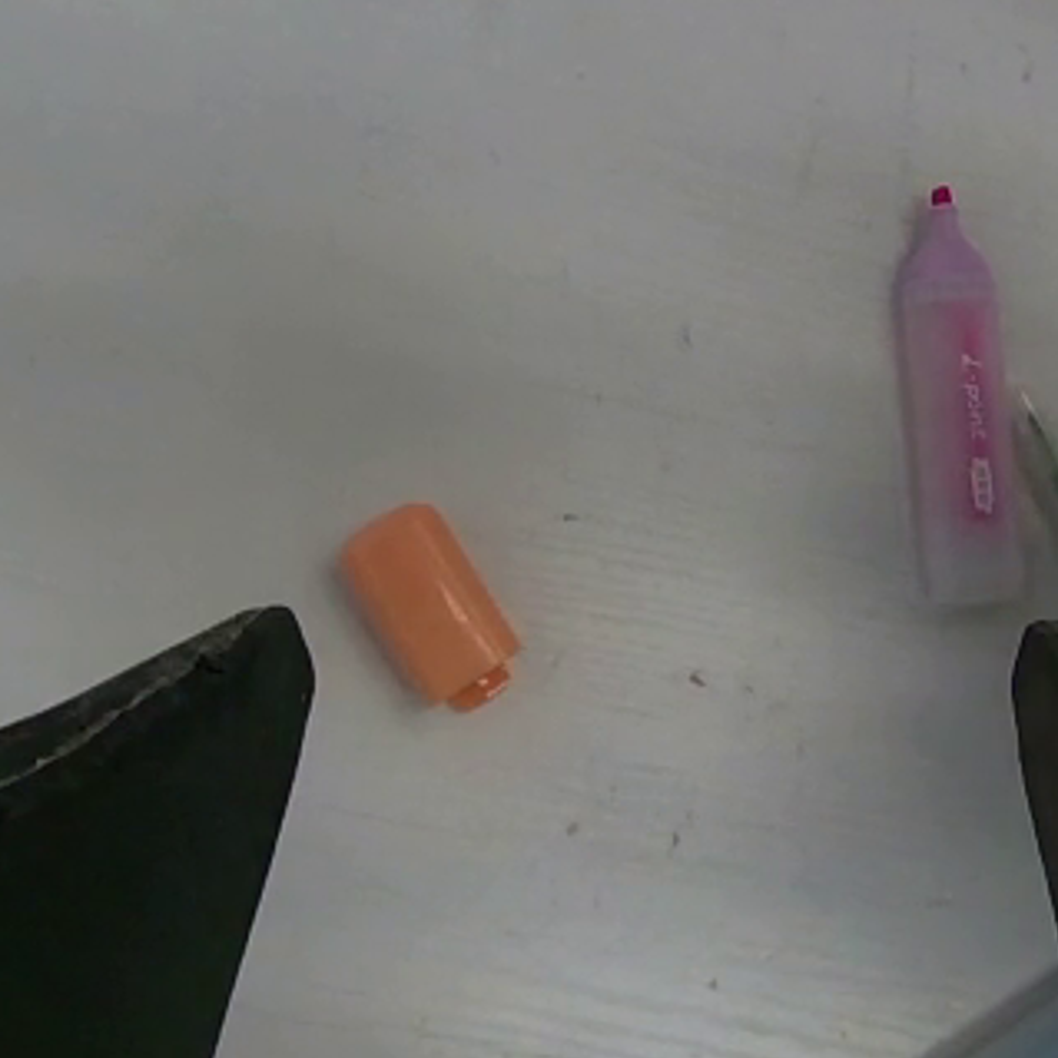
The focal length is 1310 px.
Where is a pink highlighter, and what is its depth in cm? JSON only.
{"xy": [966, 502], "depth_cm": 30.8}
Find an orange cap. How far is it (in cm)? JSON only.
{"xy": [442, 628], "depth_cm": 27.3}
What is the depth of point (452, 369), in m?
0.299
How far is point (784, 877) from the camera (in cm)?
29.6
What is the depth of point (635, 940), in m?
0.287
